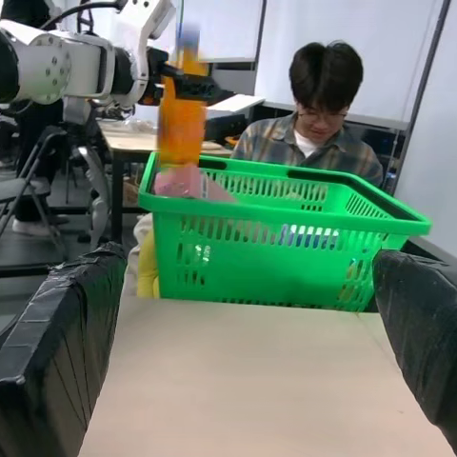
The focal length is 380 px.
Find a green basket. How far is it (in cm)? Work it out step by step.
Location: (259, 245)
Edges: (154, 225), (404, 242)
Apparent size = √((404 − 154)² + (242 − 225)²) = 251 px
True size ≈ 35.4 cm
Depth = focal length × true size / apparent size = 380 × 35.4 / 251 = 53.6 cm
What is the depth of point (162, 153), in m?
0.531
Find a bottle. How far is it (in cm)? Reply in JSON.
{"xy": [181, 116], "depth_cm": 49.0}
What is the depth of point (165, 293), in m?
0.571
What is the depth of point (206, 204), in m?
0.495
